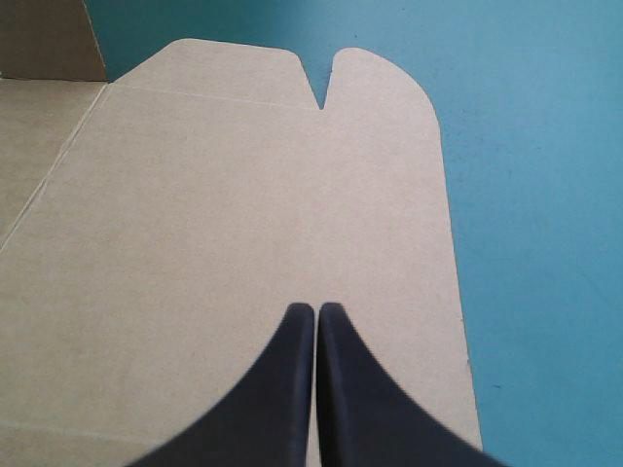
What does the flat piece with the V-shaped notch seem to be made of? It seems to be made of cardboard.
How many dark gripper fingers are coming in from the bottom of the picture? There are two dark gripper fingers.
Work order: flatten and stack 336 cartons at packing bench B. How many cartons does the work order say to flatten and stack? The work order says 336 cartons.
Along the viewing direction, how far away is the rounded lid panel seen at [215, 195], in millimeters? Leave out the unit. 339
Which has the larger distance to the camera, point [396, 88] or point [153, 229]? point [396, 88]
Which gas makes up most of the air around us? Nitrogen
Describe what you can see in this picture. A flat, light brown sheet with rounded corners and a notch in its far edge fills much of the view. It lies over a plain blue-green surface, with a crease running along its left side. Two dark, tapering gripper tips reach in from the bottom edge.
How far back from the lens is point [212, 73], in millimeters? Leave out the unit. 438
